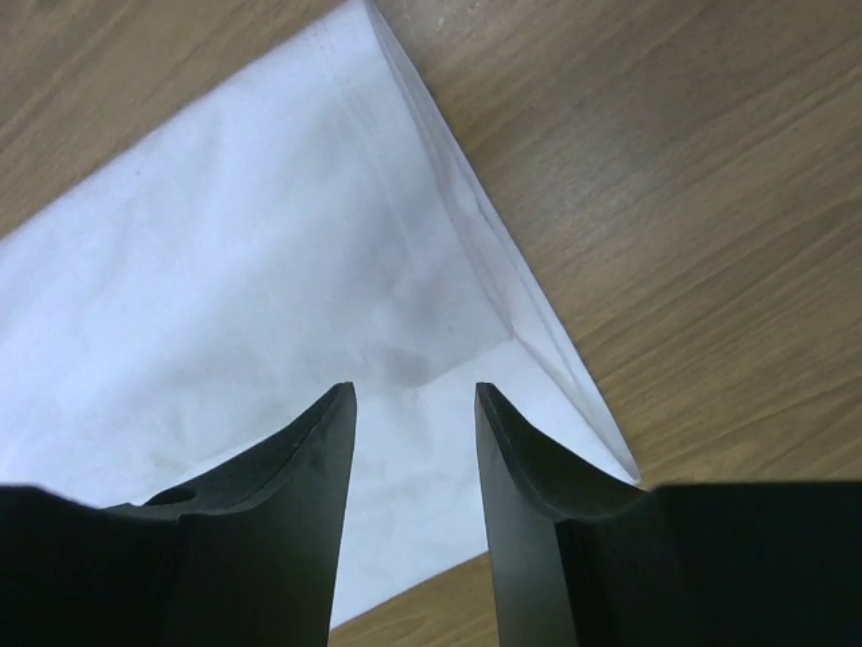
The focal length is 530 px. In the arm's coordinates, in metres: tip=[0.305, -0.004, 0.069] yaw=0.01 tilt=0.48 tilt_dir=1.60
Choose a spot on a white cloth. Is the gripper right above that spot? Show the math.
White cloth: at (301, 236)
Going straight down, the gripper lands at: (419, 326)
Error right in the image ≈ -0.042 m
Error up in the image ≈ 0.033 m
Image right, in the arm's axes = (cos(yaw), sin(yaw)) = (cos(0.01), sin(0.01)) = (1.000, 0.010)
Image up, in the arm's axes = (-sin(yaw), cos(yaw)) = (-0.010, 1.000)
Move = error right × image right + error up × image up = -0.042 × (1.000, 0.010) + 0.033 × (-0.010, 1.000) = (-0.042, 0.033) m
Goal = tip + move = (0.305, -0.004) + (-0.042, 0.033) = (0.263, 0.029) m
Length of the move = √((-0.042)² + 0.033²) = 0.053 m
Lined up (within 0.02 m)? 0.053 ≥ 0.02, so no
